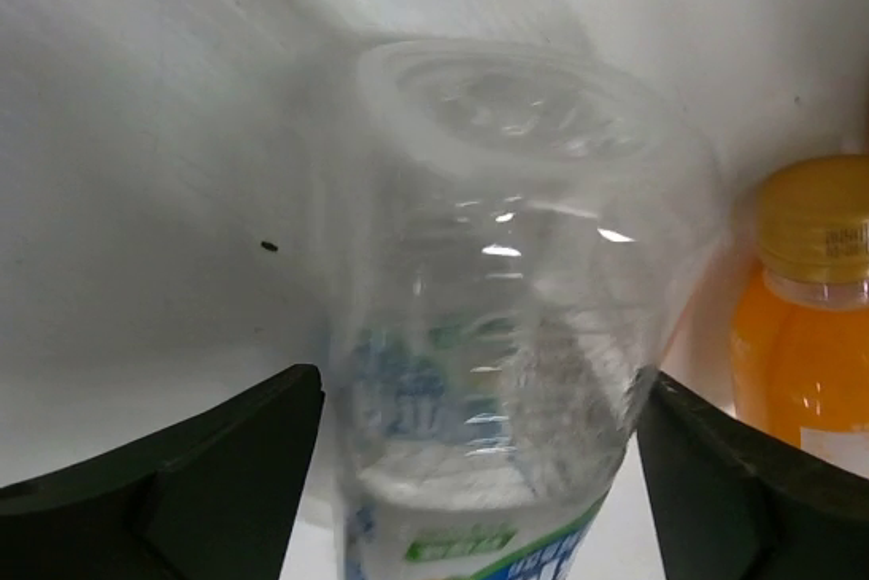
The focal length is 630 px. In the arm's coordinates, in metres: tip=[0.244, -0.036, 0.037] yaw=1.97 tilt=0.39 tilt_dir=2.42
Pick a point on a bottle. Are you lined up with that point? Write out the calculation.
Bottle: at (845, 332)
Where the gripper would land: (474, 381)
Offset right in the picture: about 0.097 m
Offset up in the picture: about -0.001 m
Picture right, in the arm's axes = (cos(yaw), sin(yaw)) = (cos(1.97), sin(1.97)) = (-0.389, 0.921)
Picture up, in the arm's axes = (-sin(yaw), cos(yaw)) = (-0.921, -0.389)
Move = offset right * picture right + offset up * picture up = 0.097 * (-0.389, 0.921) + (-0.001) * (-0.921, -0.389) = (-0.037, 0.090) m
Target = tip + move = (0.244, -0.036) + (-0.037, 0.090) = (0.207, 0.054) m
Length of the move = sqrt((-0.037)^2 + 0.090^2) = 0.097 m
Lined up (within 0.02 m)? 0.097 >= 0.02, so no
